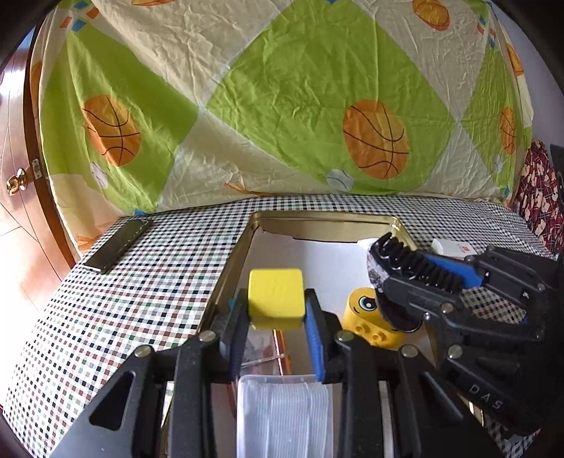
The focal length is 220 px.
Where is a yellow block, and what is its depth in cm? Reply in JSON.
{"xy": [277, 302], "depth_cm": 10.3}
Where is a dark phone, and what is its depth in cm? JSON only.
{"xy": [110, 252], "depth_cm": 29.0}
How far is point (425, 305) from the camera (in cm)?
9.1
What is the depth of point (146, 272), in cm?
25.7
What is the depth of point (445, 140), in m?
0.33
